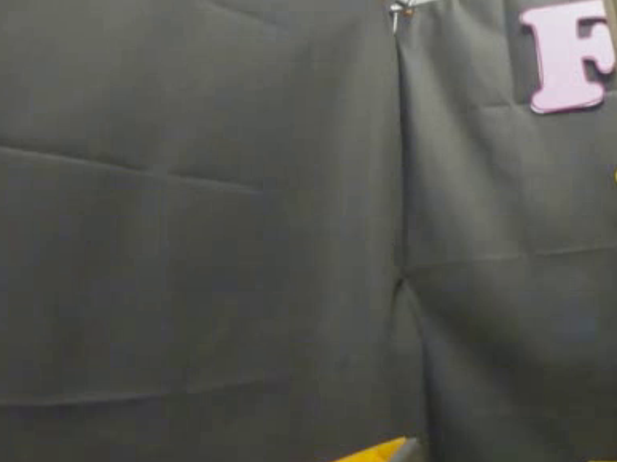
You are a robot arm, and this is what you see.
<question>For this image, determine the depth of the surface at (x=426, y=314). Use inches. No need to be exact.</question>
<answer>Estimated at 36 inches.</answer>
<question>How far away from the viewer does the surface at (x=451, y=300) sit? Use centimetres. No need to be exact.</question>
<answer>89 centimetres.</answer>
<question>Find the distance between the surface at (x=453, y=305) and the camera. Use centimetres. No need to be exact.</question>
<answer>89 centimetres or so.</answer>
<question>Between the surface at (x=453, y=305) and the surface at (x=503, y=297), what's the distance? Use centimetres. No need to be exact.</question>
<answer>I'd say 10 centimetres.</answer>
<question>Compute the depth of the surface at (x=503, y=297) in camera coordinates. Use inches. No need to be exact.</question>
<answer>About 32 inches.</answer>
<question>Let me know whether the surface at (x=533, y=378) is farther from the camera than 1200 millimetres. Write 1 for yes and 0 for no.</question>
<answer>0</answer>
